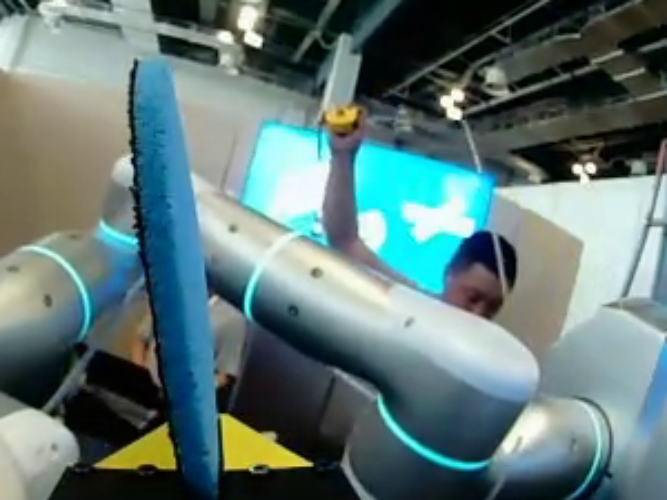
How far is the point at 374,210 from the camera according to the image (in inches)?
76.51

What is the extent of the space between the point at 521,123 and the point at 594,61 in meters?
1.994

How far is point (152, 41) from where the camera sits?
272.74 inches

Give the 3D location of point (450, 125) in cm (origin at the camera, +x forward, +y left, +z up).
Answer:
(796.2, -213.6, 212.6)

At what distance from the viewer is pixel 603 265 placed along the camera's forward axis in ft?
8.727

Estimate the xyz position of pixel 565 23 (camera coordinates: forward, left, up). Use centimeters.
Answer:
(467.4, -295.6, 256.2)

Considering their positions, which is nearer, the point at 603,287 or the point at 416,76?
the point at 603,287

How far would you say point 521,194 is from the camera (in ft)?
11.469

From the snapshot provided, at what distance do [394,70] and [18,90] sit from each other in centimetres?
594.0

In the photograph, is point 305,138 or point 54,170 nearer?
point 305,138

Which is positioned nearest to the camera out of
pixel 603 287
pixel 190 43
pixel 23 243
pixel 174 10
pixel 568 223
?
pixel 23 243

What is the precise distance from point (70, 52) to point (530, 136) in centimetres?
769.9

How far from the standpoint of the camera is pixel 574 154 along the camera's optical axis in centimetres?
700.3

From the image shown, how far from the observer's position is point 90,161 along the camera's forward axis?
86.49 inches

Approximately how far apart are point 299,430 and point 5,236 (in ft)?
6.187

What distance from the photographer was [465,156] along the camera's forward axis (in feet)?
26.166

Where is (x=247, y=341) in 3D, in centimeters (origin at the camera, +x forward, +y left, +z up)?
(211.2, 38.4, -42.1)

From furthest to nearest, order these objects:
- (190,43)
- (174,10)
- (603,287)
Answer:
(190,43)
(174,10)
(603,287)

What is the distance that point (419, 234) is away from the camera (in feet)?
6.263

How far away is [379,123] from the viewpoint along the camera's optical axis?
790.2cm

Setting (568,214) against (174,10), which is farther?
(174,10)

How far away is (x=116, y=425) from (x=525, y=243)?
7.346ft

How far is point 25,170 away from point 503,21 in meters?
5.315
